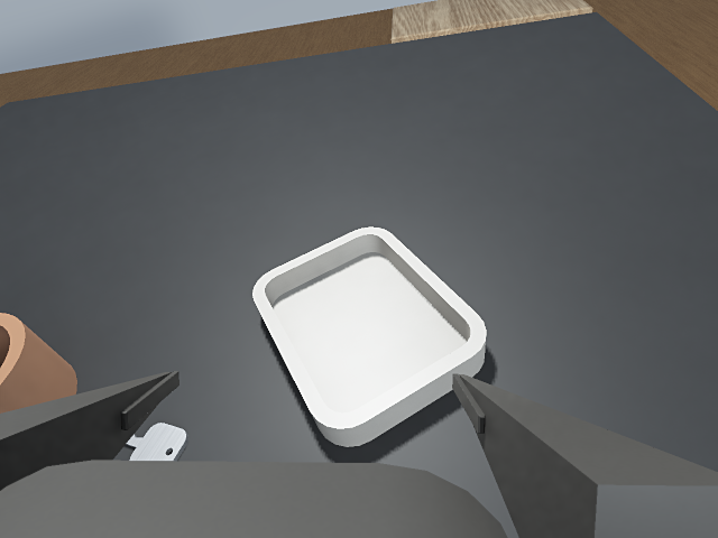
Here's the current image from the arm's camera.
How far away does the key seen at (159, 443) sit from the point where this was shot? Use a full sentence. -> The z-distance from the camera to the key seen at (159, 443) is 229 mm.
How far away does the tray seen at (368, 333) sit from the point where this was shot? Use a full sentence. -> The z-distance from the camera to the tray seen at (368, 333) is 260 mm.
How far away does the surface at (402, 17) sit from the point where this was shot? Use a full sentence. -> The z-distance from the camera to the surface at (402, 17) is 1391 mm.
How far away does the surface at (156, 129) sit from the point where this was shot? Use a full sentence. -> The z-distance from the camera to the surface at (156, 129) is 563 mm.
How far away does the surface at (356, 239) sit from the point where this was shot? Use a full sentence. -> The z-distance from the camera to the surface at (356, 239) is 301 mm.
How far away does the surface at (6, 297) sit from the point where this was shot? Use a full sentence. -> The z-distance from the camera to the surface at (6, 297) is 351 mm.
